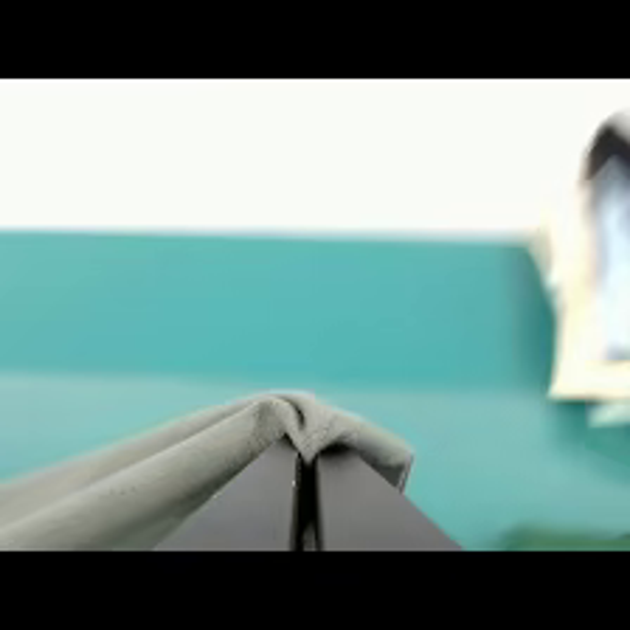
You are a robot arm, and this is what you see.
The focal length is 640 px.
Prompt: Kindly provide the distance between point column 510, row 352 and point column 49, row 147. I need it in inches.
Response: 29.1in.

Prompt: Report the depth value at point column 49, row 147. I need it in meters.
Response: 0.980m.

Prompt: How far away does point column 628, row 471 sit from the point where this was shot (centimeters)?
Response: 75.4cm.

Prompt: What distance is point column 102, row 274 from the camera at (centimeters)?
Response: 98.7cm.

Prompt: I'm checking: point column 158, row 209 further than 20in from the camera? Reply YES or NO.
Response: YES.

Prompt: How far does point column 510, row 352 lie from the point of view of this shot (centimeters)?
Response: 87.3cm.

